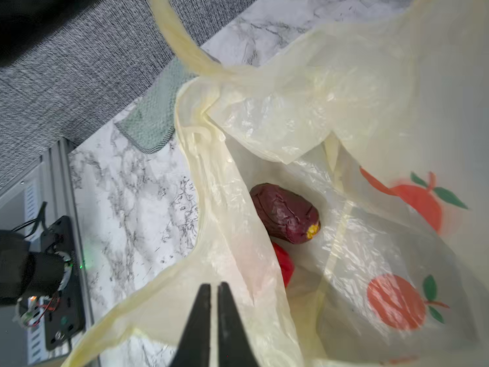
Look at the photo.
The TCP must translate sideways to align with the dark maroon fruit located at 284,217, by 7.2 centimeters right.
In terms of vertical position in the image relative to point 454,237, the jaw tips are further down.
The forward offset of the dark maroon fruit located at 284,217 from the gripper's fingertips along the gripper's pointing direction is 12.8 centimeters.
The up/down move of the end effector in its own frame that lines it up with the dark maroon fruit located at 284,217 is 5.3 centimeters down.
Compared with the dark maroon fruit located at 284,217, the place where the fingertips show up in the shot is lower.
